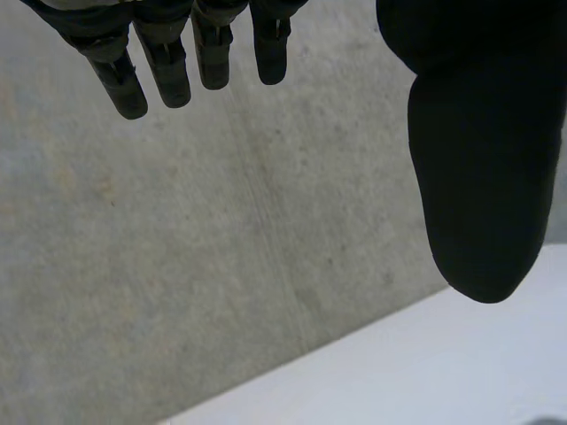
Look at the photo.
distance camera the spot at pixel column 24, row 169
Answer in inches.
Approximately 21.5 in.
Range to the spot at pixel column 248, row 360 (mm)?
Approximately 631 mm.
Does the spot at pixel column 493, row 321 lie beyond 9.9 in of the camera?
Yes.
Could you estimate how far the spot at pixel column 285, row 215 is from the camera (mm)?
Approximately 668 mm.
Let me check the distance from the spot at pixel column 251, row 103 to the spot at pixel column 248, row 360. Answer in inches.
Approximately 18.9 in.
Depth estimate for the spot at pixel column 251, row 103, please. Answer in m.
Approximately 0.660 m.
